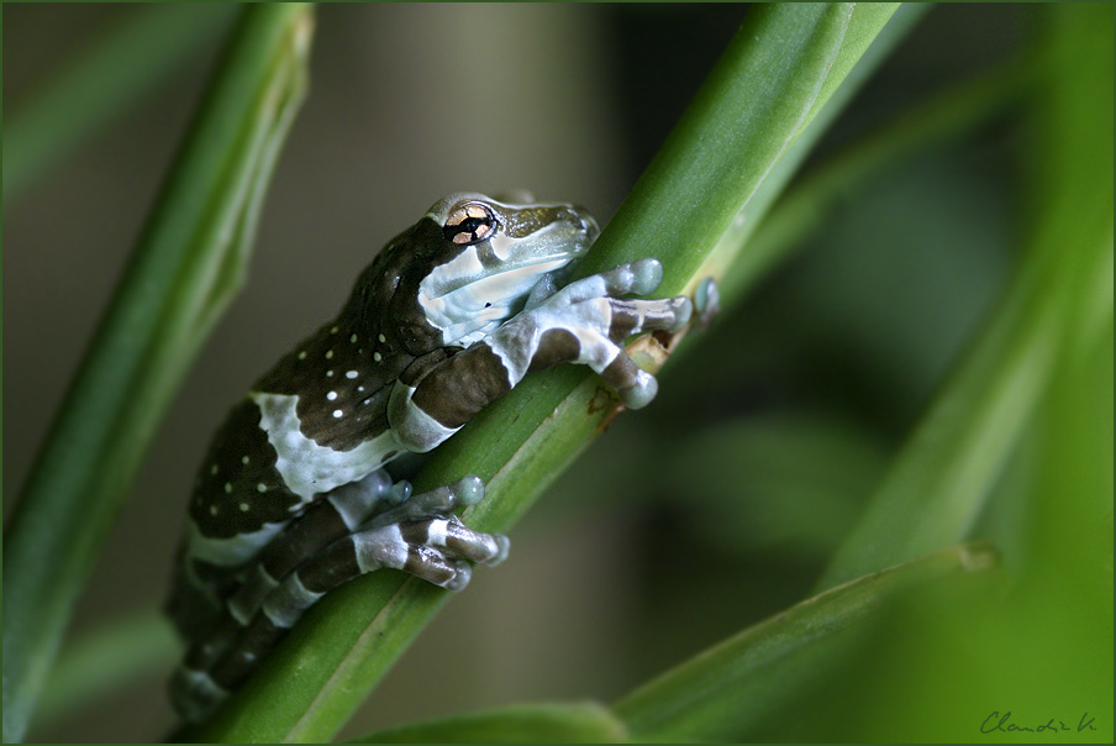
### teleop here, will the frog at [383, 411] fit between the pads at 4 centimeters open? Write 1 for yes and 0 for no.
1

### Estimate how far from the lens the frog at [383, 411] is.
Around 9.7 centimeters

